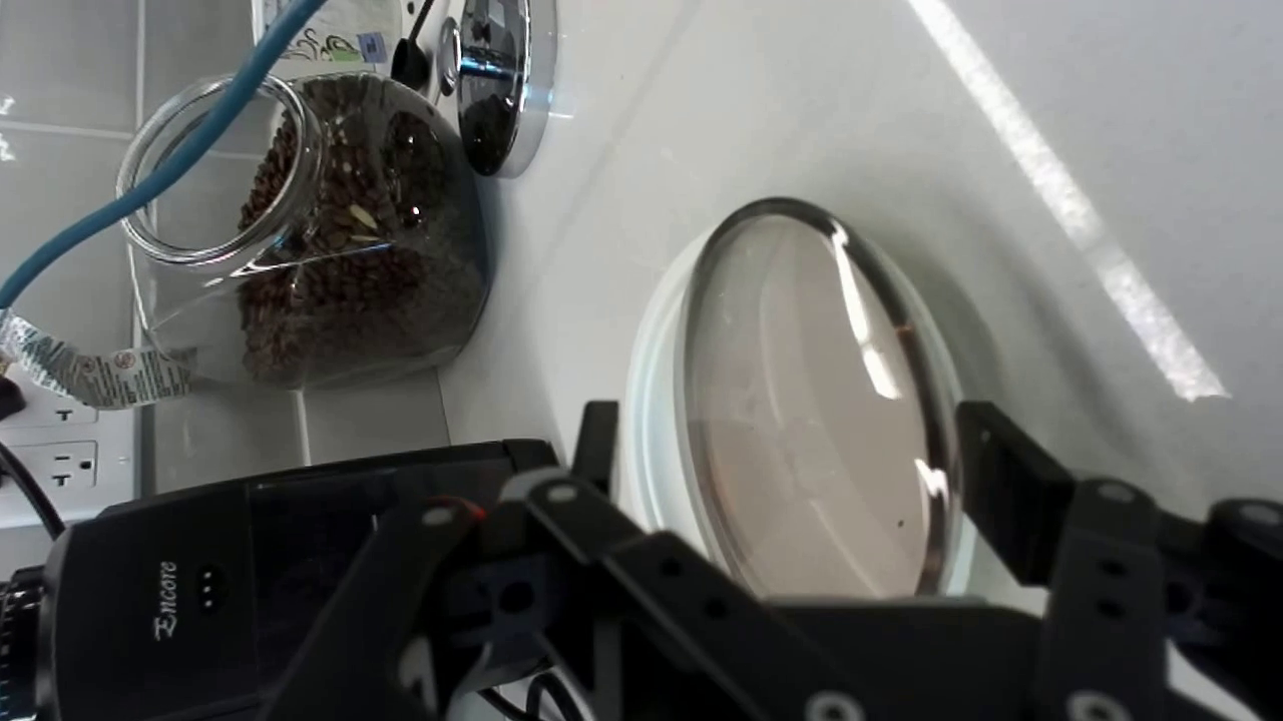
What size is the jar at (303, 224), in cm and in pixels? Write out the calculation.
True size ≈ 19.5 cm
Edges: (279, 79), (330, 382)
Size in pixels = sqrt((330 - 279)^2 + (382 - 79)^2) = 307 px
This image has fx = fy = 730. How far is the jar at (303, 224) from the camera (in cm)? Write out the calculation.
Depth = focal length * true size / size in pixels = 730 * 19.5 / 307 = 46.4 cm
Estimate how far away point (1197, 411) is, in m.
0.141
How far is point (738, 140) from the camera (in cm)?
25.9
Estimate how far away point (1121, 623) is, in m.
0.083
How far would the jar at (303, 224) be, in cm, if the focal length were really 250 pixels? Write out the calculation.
Depth = focal length * true size / size in pixels = 250 * 19.5 / 307 = 15.9 cm
